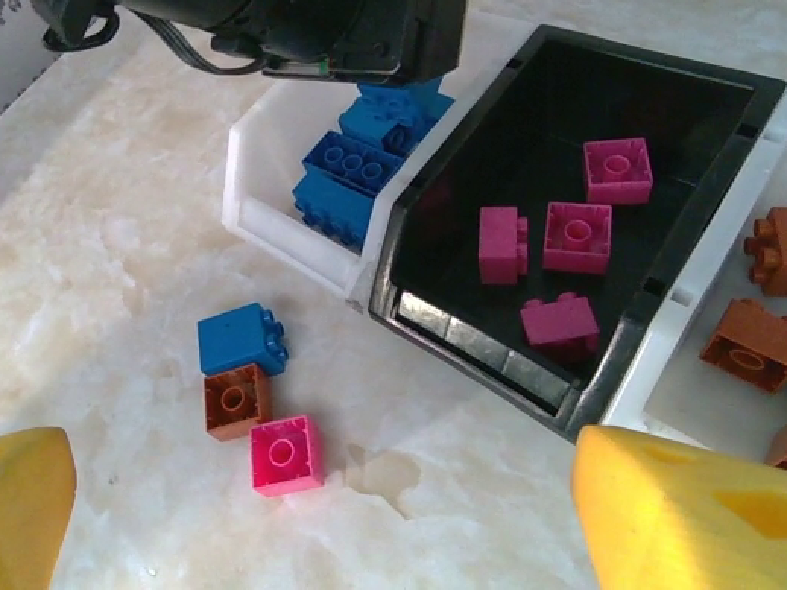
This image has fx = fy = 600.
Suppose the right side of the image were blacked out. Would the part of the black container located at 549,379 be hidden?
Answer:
Yes.
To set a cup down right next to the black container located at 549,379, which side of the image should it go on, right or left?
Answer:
Right.
